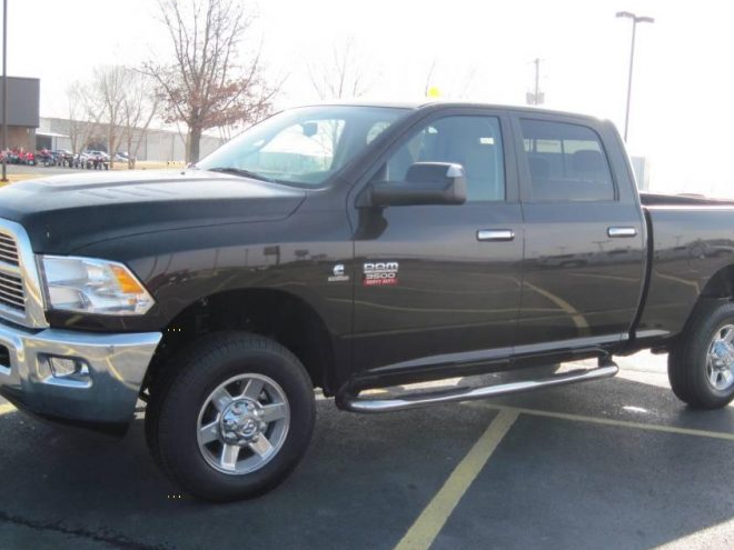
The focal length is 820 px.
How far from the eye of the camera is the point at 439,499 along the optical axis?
13.8ft

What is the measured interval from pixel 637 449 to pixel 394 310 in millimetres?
1954

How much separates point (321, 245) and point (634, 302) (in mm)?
2483

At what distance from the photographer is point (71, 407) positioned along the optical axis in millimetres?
3602

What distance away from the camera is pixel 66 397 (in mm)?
3589

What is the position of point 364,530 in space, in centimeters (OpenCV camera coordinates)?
(-1, 119, 381)

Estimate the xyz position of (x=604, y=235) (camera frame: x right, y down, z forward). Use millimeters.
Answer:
(1517, -256, 5193)

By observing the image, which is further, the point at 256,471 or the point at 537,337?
the point at 537,337

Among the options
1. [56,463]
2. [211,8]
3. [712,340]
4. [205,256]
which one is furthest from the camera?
[211,8]

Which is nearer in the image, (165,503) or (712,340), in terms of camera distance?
(165,503)

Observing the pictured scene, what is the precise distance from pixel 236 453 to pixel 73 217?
53.3 inches

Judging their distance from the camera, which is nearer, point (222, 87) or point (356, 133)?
point (356, 133)

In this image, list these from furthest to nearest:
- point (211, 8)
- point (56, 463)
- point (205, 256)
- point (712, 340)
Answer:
point (211, 8), point (712, 340), point (56, 463), point (205, 256)

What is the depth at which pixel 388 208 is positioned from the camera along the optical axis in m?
4.33

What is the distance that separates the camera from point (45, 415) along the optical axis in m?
3.68

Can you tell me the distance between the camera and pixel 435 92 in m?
6.80

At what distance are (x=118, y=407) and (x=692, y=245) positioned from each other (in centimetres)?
405

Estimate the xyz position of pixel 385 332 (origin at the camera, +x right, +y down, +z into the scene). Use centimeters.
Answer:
(10, 31, 438)

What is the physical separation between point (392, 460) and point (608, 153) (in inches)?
100

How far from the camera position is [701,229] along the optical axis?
5.74m

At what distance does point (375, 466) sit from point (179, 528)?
1.28 meters

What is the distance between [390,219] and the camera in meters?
4.31

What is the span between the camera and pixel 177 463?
377 cm
